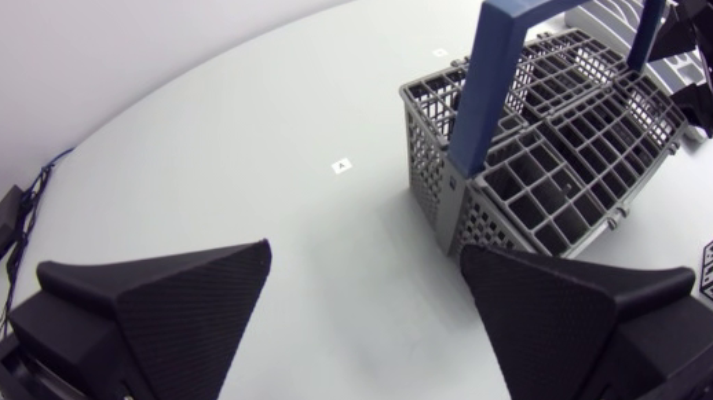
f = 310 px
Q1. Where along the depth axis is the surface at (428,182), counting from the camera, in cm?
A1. ~23.4 centimetres

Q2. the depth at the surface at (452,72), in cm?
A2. ~20.0 centimetres

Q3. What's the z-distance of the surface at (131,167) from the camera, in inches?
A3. ~14.9 inches

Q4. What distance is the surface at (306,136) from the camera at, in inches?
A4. ~13.7 inches

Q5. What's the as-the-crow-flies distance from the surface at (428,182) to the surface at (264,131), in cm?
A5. ~22.4 centimetres

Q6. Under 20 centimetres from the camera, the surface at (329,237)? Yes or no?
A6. no

